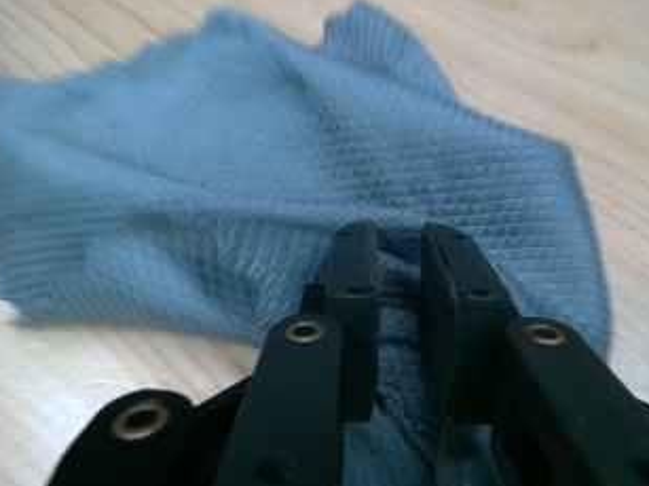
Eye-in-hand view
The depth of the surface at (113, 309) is 0.109 m.
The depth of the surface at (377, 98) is 0.122 m.
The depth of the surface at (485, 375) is 0.073 m.
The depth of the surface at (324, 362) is 0.064 m.
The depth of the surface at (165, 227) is 0.103 m.
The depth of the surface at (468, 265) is 0.082 m.
